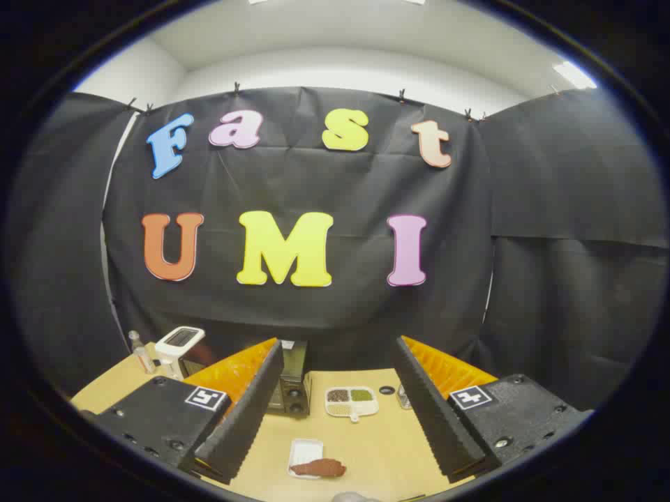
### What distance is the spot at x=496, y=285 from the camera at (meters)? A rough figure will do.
Approx. 0.79m

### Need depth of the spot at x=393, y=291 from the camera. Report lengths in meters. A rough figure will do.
Approx. 0.81m

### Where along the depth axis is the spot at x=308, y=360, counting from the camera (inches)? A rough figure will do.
Approx. 24in

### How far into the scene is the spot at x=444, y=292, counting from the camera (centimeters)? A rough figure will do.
Approx. 82cm

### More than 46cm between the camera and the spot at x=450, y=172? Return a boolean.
True

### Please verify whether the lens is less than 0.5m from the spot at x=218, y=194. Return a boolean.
False

